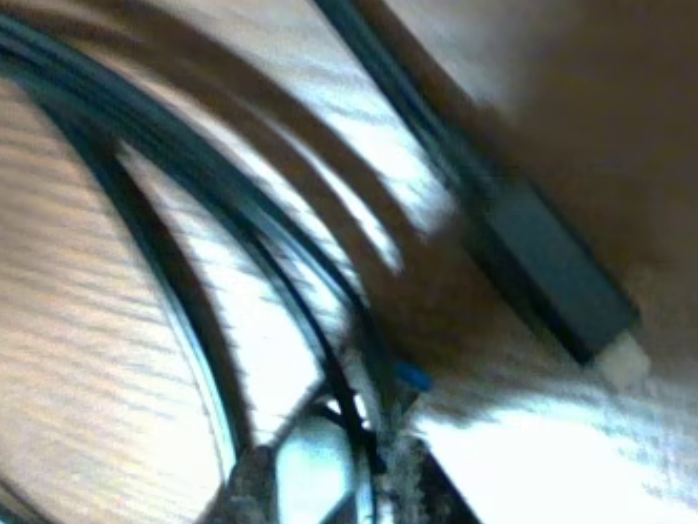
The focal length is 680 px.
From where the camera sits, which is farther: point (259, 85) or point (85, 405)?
point (85, 405)

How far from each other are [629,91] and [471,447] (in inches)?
2.15

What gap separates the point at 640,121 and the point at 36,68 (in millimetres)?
83

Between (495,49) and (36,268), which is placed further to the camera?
(36,268)

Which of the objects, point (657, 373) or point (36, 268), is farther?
point (36, 268)

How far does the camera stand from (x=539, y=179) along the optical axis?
8.4cm

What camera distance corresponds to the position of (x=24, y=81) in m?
0.101

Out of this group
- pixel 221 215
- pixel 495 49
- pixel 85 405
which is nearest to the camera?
pixel 495 49

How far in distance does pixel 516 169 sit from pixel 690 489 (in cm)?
5.0

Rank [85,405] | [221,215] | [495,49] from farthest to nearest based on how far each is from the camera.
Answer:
1. [85,405]
2. [221,215]
3. [495,49]

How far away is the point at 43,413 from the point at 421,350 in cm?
8.2

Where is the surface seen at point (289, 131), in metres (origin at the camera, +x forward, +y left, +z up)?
(0.092, 0.008, 0.018)

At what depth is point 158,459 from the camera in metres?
0.127

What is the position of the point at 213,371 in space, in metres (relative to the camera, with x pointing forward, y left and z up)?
(0.112, 0.023, -0.018)

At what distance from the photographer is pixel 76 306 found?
11.9cm

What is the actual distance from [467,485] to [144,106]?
0.244ft

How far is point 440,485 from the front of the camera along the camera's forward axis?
0.081m

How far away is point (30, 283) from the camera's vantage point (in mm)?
120

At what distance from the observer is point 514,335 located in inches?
3.66

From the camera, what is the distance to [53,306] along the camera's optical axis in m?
0.121

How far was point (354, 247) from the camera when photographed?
0.096 metres

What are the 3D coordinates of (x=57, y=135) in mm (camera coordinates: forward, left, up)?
(105, 46, 20)

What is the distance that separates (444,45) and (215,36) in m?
0.031
